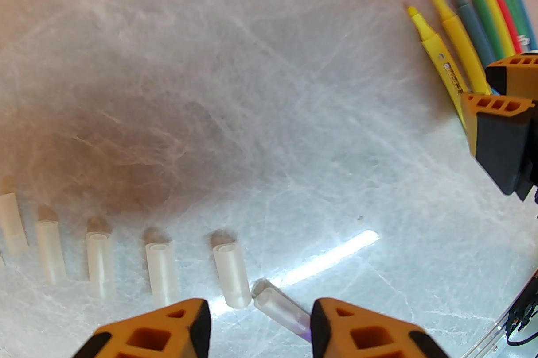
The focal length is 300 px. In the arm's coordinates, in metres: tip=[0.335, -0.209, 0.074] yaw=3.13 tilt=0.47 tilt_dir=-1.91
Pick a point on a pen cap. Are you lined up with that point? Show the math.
Pen cap: at (230, 263)
Spot straight below the gripper: (217, 239)
Error right in the picture ~ 0.007 m
Error up in the picture ~ -0.015 m
Picture right, in the arm's axes = (cos(yaw), sin(yaw)) = (cos(3.13), sin(3.13)) = (-1.000, 0.012)
Picture up, in the arm's axes = (-sin(yaw), cos(yaw)) = (-0.012, -1.000)
Move = error right * picture right + error up * picture up = 0.007 * (-1.000, 0.012) + (-0.015) * (-0.012, -1.000) = (-0.007, 0.015) m
New position = tip + move = (0.335, -0.209) + (-0.007, 0.015) = (0.328, -0.194) m
Distance to move = sqrt((-0.007)**2 + 0.015**2) = 0.017 m
Lined up (within 0.02 m)? 0.017 < 0.02, so yes
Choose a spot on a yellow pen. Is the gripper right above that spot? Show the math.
Yellow pen: at (433, 43)
Spot straight below the gripper: (217, 239)
Error right in the picture ~ 0.147 m
Error up in the picture ~ 0.128 m
Picture right, in the arm's axes = (cos(yaw), sin(yaw)) = (cos(3.13), sin(3.13)) = (-1.000, 0.012)
Picture up, in the arm's axes = (-sin(yaw), cos(yaw)) = (-0.012, -1.000)
Move = error right * picture right + error up * picture up = 0.147 * (-1.000, 0.012) + 0.128 * (-0.012, -1.000) = (-0.149, -0.126) m
New position = tip + move = (0.335, -0.209) + (-0.149, -0.126) = (0.186, -0.335) m
Distance to move = sqrt((-0.149)**2 + (-0.126)**2) = 0.195 m
Lined up (within 0.02 m)? 0.195 >= 0.02, so no
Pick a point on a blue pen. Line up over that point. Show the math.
Blue pen: at (464, 9)
Spot straight below the gripper: (217, 239)
Error right in the picture ~ 0.204 m
Error up in the picture ~ 0.176 m
Picture right, in the arm's axes = (cos(yaw), sin(yaw)) = (cos(3.13), sin(3.13)) = (-1.000, 0.012)
Picture up, in the arm's axes = (-sin(yaw), cos(yaw)) = (-0.012, -1.000)
Move = error right * picture right + error up * picture up = 0.204 * (-1.000, 0.012) + 0.176 * (-0.012, -1.000) = (-0.206, -0.174) m
New position = tip + move = (0.335, -0.209) + (-0.206, -0.174) = (0.129, -0.383) m
Distance to move = sqrt((-0.206)**2 + (-0.174)**2) = 0.270 m
Lined up already (within 0.02 m)? 0.270 >= 0.02, so no
